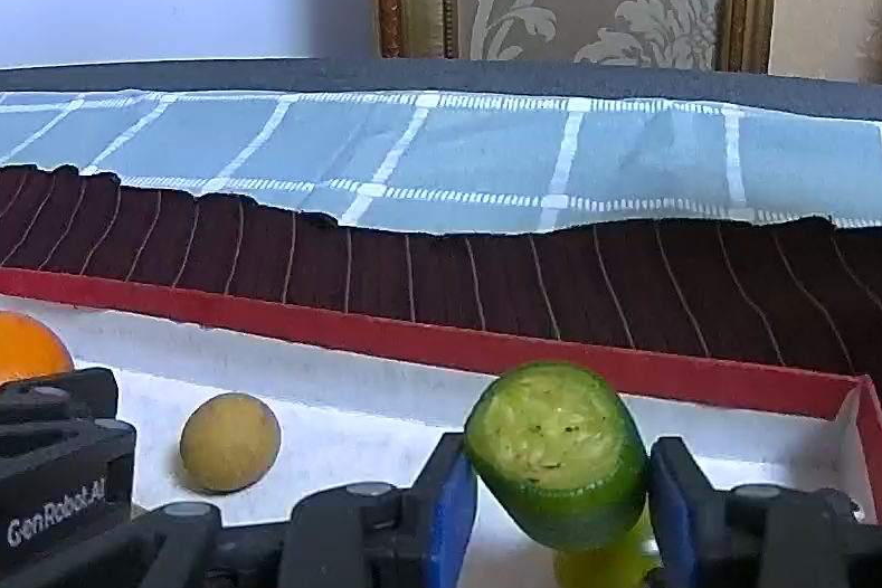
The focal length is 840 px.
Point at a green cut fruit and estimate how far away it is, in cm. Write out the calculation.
Position in the image: (553, 441)
Endpoints: (500, 377), (625, 531)
Span in pixels = sqrt((625 - 500)^2 + (531 - 377)^2) = 198 px
True span: about 3.4 cm
Distance = focal length * true span / span in pixels = 840 * 3.4 / 198 = 14.4 cm
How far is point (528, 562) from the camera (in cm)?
20.7
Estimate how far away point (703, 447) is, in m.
0.240
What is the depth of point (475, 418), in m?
0.139
